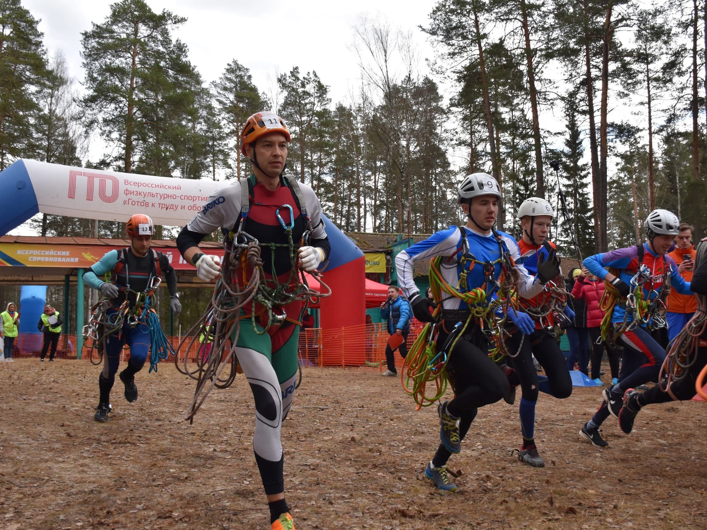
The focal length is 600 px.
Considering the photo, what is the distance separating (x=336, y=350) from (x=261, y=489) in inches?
505

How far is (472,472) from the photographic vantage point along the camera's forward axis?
4.88 metres

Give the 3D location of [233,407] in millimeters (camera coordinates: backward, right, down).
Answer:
(-7893, -1577, 1870)

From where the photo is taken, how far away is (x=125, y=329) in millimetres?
6758

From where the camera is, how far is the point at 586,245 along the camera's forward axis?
33.1 m

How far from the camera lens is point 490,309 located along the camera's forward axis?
4.44 m

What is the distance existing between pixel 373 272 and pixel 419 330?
10432 millimetres

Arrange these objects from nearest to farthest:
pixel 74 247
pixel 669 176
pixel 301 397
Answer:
1. pixel 301 397
2. pixel 74 247
3. pixel 669 176

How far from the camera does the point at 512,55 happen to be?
22340mm

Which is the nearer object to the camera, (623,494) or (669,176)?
(623,494)

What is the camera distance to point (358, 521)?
374 centimetres

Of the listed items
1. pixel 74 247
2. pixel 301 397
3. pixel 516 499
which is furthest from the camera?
pixel 74 247

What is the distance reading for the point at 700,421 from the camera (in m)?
6.93

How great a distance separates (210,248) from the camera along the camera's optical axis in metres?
20.6

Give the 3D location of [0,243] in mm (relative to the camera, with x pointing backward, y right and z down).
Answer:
(-19162, -11165, -688)

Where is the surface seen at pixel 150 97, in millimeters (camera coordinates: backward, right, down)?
(-27260, -9183, -7579)

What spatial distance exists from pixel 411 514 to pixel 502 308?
5.74ft

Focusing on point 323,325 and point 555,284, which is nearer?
point 555,284

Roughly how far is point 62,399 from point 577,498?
673 cm

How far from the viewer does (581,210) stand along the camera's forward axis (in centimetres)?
3728

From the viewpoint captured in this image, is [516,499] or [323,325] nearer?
[516,499]

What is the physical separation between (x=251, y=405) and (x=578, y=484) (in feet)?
15.6

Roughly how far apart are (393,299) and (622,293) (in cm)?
817
